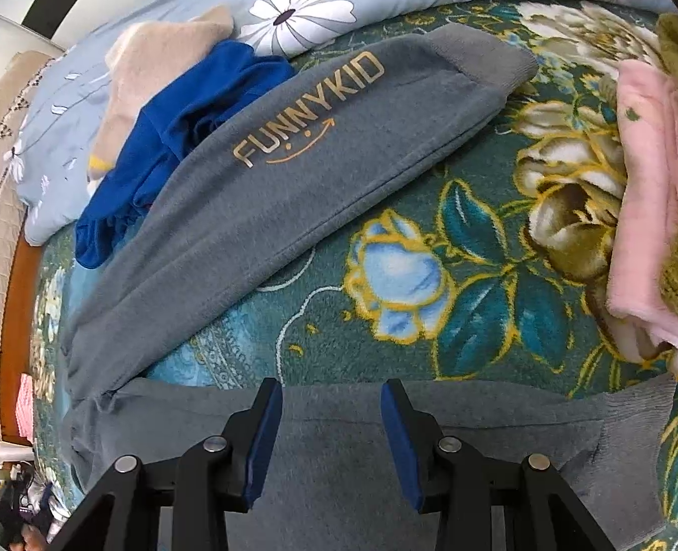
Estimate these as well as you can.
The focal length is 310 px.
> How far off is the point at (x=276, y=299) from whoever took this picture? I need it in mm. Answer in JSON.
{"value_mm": 228}
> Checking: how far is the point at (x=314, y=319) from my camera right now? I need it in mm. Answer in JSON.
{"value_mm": 209}
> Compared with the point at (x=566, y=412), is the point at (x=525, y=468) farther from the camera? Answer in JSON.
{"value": false}
